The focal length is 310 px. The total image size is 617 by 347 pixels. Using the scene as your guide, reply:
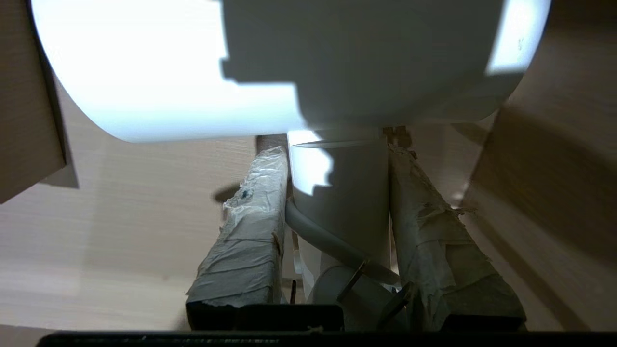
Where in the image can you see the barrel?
[144, 72]

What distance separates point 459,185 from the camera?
0.21 meters

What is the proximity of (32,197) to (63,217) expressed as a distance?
0.86 inches

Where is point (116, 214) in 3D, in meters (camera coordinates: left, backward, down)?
(0.131, -0.208, 0.028)

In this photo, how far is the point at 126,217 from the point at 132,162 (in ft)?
0.14

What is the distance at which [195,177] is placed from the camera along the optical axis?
0.653 ft

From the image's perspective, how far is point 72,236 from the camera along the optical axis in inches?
8.46

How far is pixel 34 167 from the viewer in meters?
0.17

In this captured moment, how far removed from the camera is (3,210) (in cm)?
20.4

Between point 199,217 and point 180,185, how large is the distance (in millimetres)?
26

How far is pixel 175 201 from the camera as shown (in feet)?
0.68

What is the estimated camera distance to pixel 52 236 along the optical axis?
213 millimetres

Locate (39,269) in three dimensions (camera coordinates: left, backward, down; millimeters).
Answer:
(199, -225, 70)

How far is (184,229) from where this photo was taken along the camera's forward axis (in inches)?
8.54

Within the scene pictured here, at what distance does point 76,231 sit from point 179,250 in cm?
7.0
